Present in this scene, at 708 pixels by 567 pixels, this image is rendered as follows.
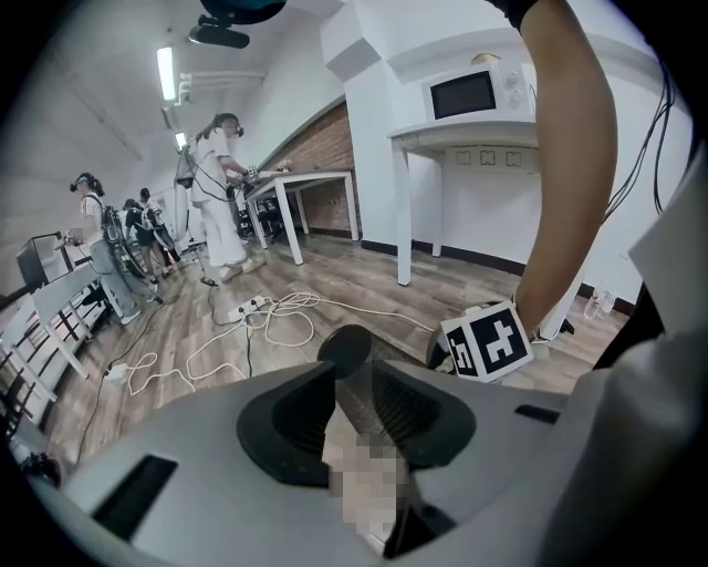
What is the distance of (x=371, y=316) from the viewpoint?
76.2cm

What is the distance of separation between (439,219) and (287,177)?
116.7 centimetres

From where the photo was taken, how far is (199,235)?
416.2 cm

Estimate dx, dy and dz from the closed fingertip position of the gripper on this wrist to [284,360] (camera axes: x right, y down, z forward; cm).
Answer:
(-26.6, 25.6, 47.9)

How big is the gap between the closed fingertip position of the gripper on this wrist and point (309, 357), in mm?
570

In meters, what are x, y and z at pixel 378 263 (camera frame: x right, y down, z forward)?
(0.207, -0.133, 1.251)

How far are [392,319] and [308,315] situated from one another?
411 mm

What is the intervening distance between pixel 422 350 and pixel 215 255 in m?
1.703

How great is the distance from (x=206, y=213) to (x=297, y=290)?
1.087 metres

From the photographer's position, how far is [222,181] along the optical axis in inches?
43.01

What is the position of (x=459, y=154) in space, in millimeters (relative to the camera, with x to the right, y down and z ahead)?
(649, -759, 763)

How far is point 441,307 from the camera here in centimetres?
73.5

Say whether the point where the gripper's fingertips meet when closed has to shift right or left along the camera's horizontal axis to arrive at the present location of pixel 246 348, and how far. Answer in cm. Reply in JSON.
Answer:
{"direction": "left", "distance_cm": 48.2}

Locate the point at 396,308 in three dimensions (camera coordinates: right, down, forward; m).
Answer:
(0.215, 0.133, 0.779)

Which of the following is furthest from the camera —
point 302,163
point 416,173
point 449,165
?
point 302,163

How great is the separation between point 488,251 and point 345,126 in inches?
65.06

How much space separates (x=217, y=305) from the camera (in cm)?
102.0

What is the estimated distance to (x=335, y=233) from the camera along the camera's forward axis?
209.6cm

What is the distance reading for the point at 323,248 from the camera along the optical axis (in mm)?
1743

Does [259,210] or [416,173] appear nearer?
[416,173]

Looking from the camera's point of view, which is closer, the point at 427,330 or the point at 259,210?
the point at 427,330

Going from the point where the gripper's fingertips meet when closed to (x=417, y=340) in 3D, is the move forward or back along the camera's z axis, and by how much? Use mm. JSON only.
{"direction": "forward", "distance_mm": 492}

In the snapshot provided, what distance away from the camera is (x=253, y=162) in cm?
279.5

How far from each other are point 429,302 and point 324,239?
160.0 centimetres

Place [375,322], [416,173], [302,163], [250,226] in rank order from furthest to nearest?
[250,226]
[302,163]
[416,173]
[375,322]

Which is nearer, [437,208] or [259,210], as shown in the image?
[437,208]

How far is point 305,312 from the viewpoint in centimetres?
83.8
